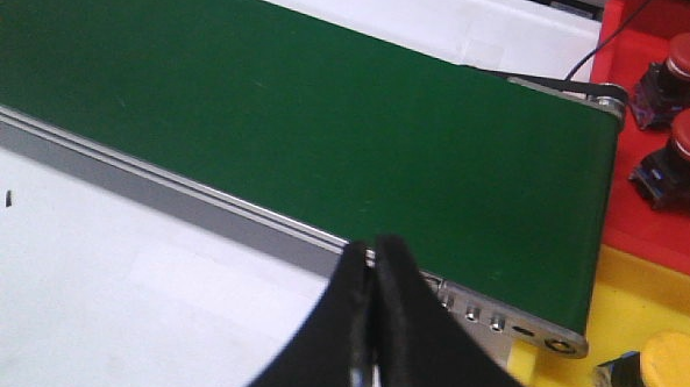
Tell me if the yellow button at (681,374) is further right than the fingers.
Yes.
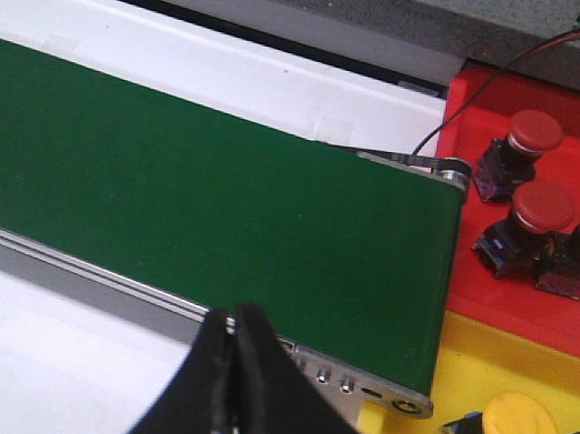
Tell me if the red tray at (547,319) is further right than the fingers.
Yes.
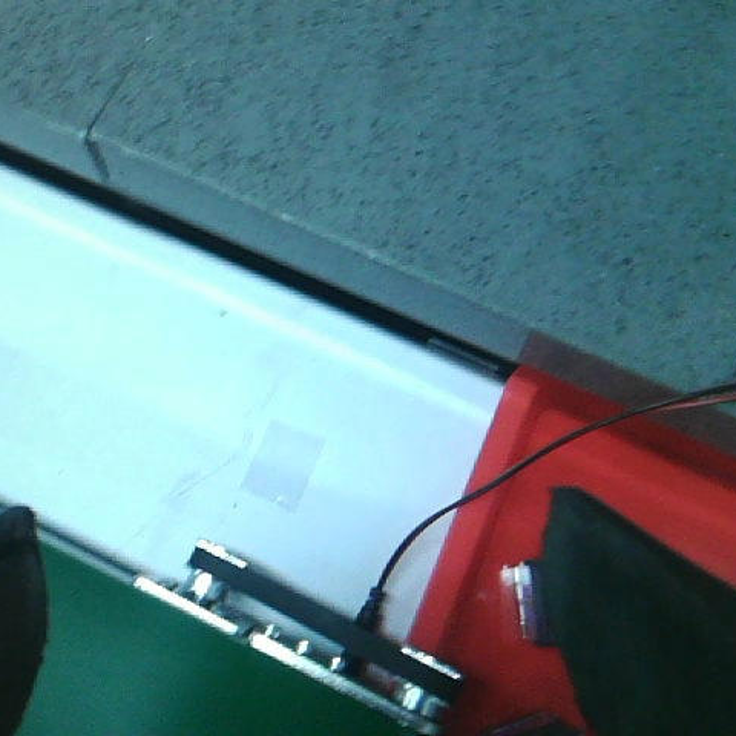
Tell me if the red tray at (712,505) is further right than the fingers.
Yes.
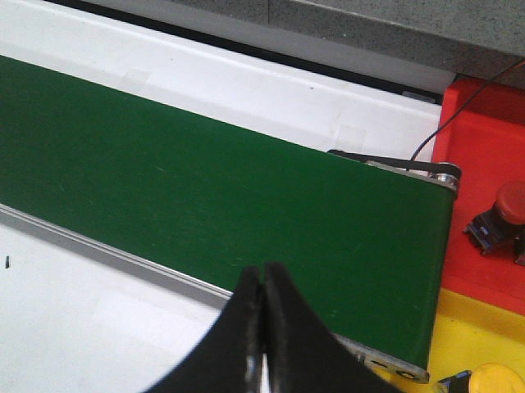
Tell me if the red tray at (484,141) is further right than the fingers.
Yes.
